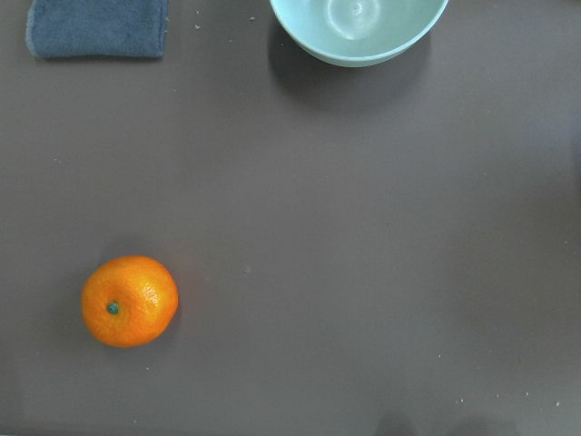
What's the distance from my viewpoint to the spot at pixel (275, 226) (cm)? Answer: 35.8 cm
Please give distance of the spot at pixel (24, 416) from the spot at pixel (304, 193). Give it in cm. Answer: 32.2 cm
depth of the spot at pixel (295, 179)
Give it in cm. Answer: 35.7 cm
